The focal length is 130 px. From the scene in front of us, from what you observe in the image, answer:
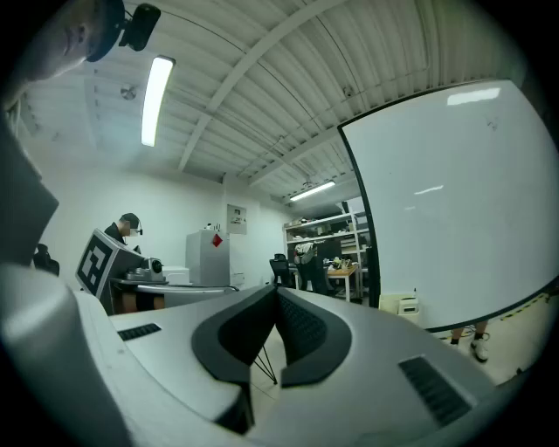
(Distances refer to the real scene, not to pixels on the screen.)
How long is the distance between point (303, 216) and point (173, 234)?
11.426ft

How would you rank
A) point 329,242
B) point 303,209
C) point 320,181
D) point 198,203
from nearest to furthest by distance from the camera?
point 198,203, point 329,242, point 320,181, point 303,209

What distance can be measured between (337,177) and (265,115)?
7.552 feet

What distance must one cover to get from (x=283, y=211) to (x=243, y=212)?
4.775ft

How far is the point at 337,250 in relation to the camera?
2.473 metres

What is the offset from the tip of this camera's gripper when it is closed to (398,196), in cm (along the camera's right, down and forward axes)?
(43.2, -14.1, 25.6)

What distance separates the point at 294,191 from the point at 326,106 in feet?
7.885

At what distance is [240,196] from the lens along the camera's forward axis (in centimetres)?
270.2

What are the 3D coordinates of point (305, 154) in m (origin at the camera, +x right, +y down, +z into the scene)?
(0.475, -1.121, 2.050)

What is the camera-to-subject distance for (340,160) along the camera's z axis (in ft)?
7.878

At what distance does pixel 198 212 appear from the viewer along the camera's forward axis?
7.014ft

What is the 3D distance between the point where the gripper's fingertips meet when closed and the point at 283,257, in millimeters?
2722

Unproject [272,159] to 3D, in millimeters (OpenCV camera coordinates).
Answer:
(-72, -1181, 2355)

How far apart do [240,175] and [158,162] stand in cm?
159.0

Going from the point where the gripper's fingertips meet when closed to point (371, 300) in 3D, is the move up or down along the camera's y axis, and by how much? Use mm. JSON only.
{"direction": "down", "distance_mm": 223}

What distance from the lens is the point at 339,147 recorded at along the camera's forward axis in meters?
2.074

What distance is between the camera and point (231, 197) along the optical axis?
2.523 meters

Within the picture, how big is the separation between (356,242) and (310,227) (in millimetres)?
1344

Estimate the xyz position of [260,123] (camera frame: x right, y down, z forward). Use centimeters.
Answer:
(-21.9, -134.8, 156.2)

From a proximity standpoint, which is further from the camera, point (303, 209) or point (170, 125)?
point (303, 209)

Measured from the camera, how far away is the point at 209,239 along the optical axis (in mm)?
1707

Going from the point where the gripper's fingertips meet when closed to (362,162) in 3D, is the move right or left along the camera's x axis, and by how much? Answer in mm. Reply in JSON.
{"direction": "right", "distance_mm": 353}

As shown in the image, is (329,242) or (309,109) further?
(329,242)

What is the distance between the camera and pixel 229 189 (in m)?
2.529

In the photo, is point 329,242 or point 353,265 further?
point 329,242

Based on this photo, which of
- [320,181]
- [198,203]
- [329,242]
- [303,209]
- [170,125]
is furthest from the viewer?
[303,209]

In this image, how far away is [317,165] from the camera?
2.579 meters
